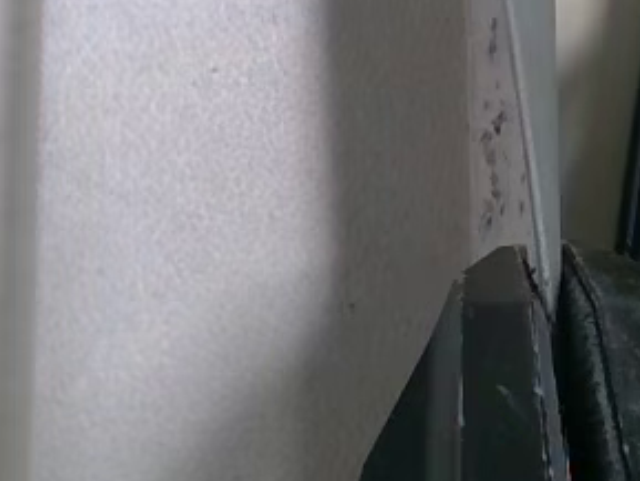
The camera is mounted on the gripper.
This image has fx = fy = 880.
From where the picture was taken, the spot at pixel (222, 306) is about 4.6 inches away.
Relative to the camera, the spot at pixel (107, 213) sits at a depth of 4.7 inches.
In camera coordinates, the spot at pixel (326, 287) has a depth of 4.6 inches.
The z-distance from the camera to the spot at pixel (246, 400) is 4.6 inches.
